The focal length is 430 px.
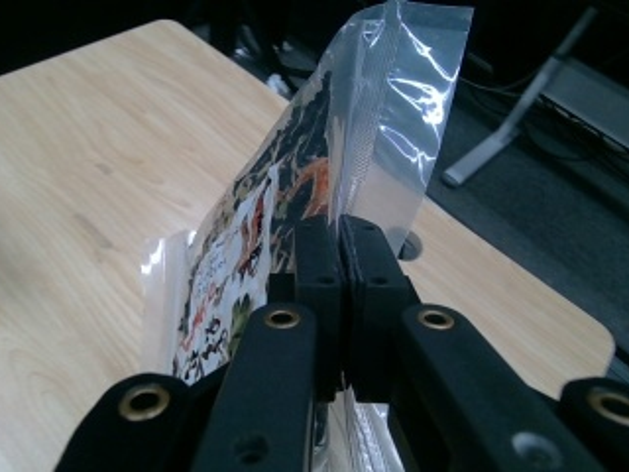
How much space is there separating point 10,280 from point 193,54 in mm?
425

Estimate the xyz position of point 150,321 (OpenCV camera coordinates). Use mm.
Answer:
(-159, 83, 406)

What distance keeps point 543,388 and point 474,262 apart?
0.151 metres

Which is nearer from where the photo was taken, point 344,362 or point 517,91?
point 344,362

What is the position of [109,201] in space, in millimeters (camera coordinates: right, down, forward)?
(-234, -39, 476)

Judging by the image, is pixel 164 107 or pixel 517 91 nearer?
pixel 164 107

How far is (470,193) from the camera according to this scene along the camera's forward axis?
1.460 meters

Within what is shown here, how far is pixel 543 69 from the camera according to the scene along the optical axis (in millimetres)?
1459

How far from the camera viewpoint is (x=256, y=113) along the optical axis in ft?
1.980

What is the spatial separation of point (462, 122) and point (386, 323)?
5.908 feet

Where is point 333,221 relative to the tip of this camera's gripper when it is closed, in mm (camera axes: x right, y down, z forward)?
(1, -10, 0)

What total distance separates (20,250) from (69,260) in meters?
0.051

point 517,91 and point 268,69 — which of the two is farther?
point 517,91

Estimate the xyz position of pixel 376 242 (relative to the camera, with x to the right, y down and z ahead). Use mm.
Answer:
(14, 2, 96)

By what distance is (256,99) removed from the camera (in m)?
0.622

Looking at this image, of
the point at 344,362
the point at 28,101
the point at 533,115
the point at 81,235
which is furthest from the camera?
the point at 533,115

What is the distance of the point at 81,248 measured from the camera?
43.7 cm

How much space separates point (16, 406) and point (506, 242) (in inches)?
52.33

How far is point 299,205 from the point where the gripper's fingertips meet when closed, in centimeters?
3.6

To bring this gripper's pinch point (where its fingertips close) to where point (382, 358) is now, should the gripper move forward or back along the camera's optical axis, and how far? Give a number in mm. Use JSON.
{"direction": "back", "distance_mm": 31}

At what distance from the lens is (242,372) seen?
60mm

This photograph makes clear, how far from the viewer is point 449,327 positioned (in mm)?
72

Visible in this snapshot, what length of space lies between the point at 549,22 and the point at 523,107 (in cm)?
41.0

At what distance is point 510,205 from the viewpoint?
1460 millimetres

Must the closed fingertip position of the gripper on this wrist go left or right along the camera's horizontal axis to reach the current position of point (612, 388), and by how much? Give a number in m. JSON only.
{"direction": "right", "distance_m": 0.037}

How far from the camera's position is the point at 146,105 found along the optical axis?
574 mm

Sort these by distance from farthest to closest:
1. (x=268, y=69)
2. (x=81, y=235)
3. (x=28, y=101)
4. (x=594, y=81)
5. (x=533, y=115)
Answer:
(x=533, y=115), (x=268, y=69), (x=594, y=81), (x=28, y=101), (x=81, y=235)
